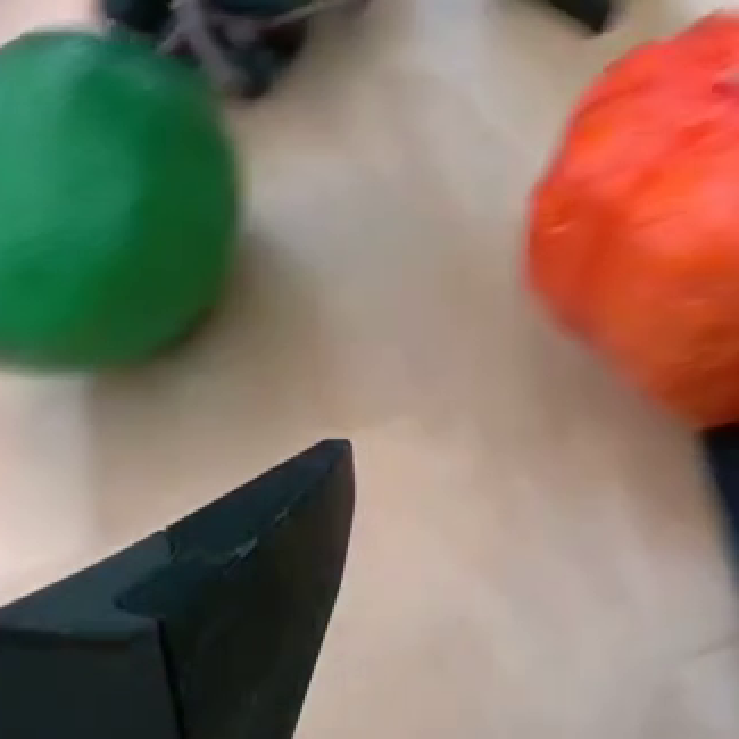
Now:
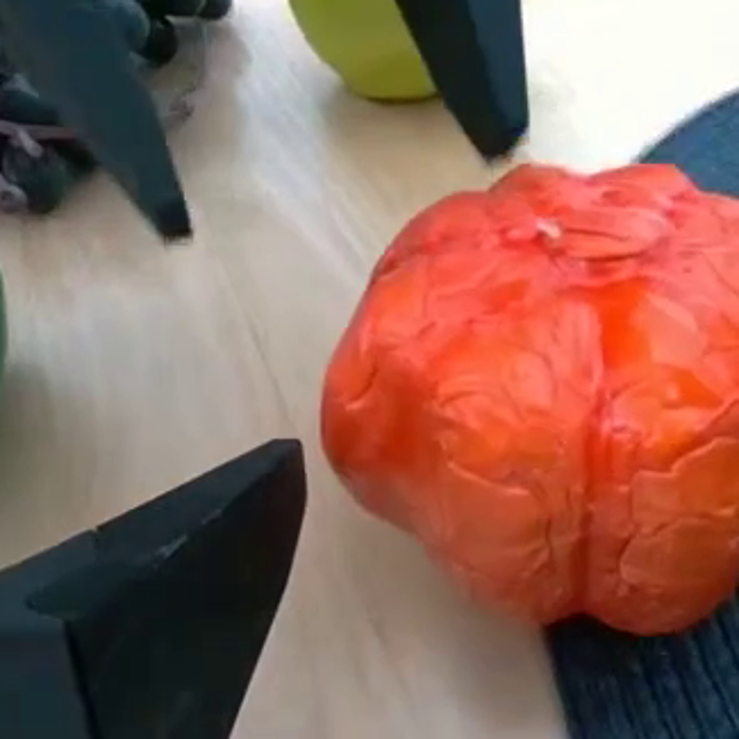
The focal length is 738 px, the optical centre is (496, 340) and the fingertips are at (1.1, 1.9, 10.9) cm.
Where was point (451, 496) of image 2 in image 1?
[636, 310]
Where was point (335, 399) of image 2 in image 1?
[539, 225]
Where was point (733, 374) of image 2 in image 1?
out of view
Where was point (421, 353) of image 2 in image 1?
[617, 185]
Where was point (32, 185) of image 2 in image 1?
[254, 71]
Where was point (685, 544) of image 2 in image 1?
out of view
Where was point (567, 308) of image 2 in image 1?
out of view
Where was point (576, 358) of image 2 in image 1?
out of view
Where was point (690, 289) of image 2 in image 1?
out of view
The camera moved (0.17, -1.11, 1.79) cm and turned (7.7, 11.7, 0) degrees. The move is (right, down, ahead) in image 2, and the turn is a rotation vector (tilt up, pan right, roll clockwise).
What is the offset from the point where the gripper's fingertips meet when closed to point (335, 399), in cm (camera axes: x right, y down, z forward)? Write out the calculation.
Same point in image 1: (539, 225)
Lens distortion: small
With the camera's turn undone = (539, 225) rotated by (-7.7, -11.7, 0) degrees = (388, 325)
Disparity in y = 325 − 399 = -74 px
Pixels from centre = 325 − 340 = -15 px
Depth = (focal length × move down − pixels from centre × move ahead) ÷ disparity = (738 × (-1.11) − (-15) × 1.79) ÷ (-74) = (-819.18 − (-26.85)) ÷ (-74) = -792.33 ÷ (-74) = 10.7 cm
Right of the camera = (x − centre x) × depth ÷ focal length = (335 − 496) × 10.7 ÷ 738 = -2.3 cm
Down from the camera = (y − centre y) × depth ÷ focal length = (399 − 340) × 10.7 ÷ 738 = 0.9 cm
Offset = (right, down, depth) − fingertips = (-2.3, 0.9, 10.7) − (1.1, 1.9, 10.9) = (-3.4, -1.0, -0.2) cm
Between the fingers? maybe
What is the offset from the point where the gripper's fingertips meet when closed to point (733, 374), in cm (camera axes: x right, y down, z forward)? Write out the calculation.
Same point in image 1: out of view, so can't triangulate
Depth by eye ≈ 9.5 cm
Right of the camera = (x − centre x) × depth ÷ focal length = (733 − 496) × 9.5 ÷ 738 = 3.1 cm
Down from the camera = (y − centre y) × depth ÷ focal length = (374 − 340) × 9.5 ÷ 738 = 0.4 cm
Offset = (right, down, depth) − fingertips = (3.1, 0.4, 9.5) − (1.1, 1.9, 10.9) = (2.0, -1.5, -1.4) cm
Between the fingers? no
